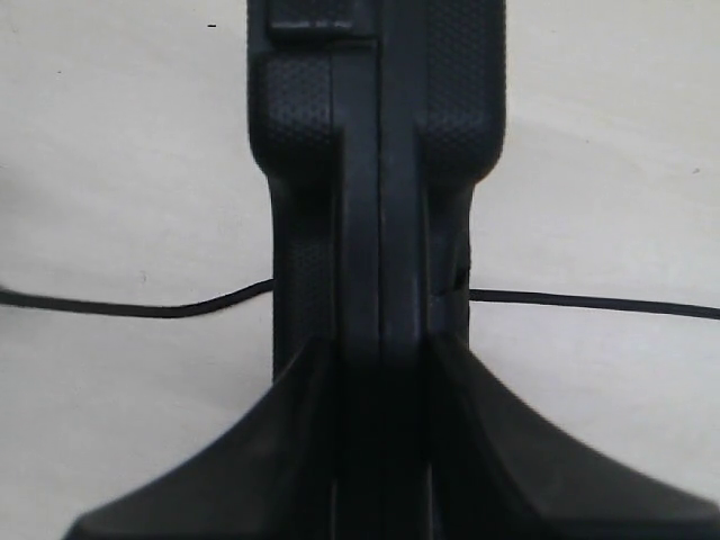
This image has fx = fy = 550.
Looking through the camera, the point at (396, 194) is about 0.114 m away.
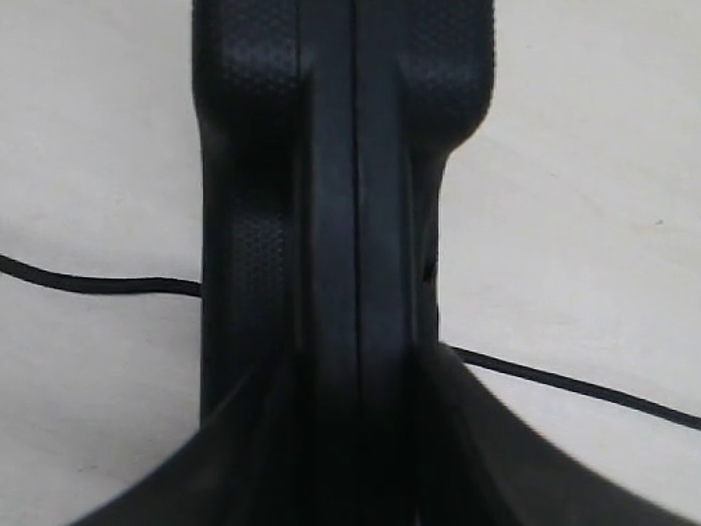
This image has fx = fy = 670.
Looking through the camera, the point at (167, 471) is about 0.076 m away.
